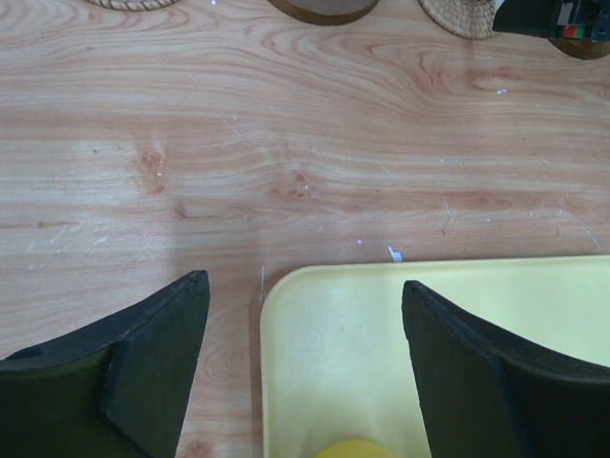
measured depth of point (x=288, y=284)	9.7 inches
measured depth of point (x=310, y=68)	10.8 inches
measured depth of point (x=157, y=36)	9.9 inches
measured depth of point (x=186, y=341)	4.8 inches
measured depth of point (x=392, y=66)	11.4 inches
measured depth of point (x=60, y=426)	2.4 inches
